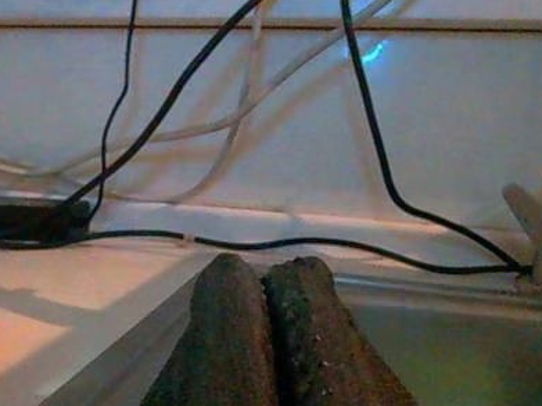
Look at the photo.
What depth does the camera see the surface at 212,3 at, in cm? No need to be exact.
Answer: Depth: 48 centimetres.
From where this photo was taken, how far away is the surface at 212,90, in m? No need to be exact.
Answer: The depth is 0.50 metres.
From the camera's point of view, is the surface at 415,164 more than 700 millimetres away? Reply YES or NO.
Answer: NO
